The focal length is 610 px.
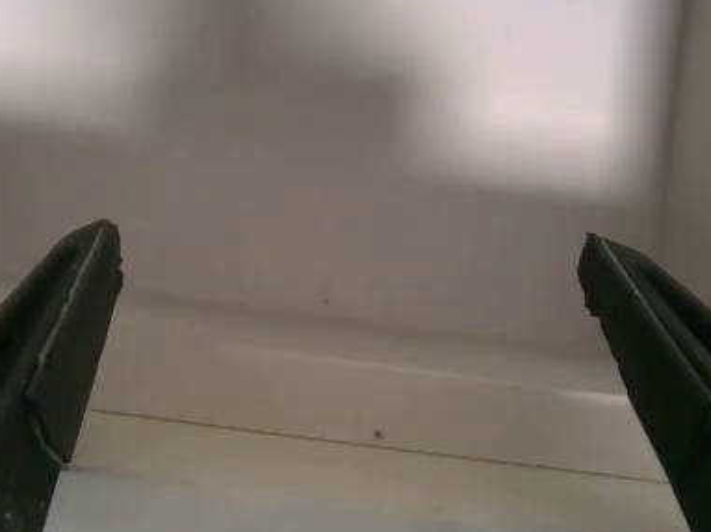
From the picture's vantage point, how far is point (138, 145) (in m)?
0.30

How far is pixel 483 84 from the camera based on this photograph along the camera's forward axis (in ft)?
1.02

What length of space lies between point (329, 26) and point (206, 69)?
65mm

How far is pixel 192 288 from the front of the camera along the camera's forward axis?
0.30 meters

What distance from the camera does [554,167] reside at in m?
0.32

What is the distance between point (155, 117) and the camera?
0.973 feet

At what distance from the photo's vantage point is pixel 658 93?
0.32 metres

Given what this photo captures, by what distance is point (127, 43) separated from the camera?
294 millimetres

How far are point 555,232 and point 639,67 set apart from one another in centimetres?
9.4

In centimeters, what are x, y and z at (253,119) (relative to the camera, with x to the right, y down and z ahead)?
(-5.2, -7.4, 30.1)

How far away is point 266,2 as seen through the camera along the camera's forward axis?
30.0 centimetres

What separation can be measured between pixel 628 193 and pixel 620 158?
0.060 ft

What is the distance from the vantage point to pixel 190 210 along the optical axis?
0.30 metres

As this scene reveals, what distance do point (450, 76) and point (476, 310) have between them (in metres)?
0.12

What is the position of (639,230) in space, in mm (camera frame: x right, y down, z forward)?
(144, -18, 318)

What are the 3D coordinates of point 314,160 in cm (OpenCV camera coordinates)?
(-2.1, -5.3, 30.5)

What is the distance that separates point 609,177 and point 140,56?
24.6 centimetres

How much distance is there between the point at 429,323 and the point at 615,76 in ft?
0.52
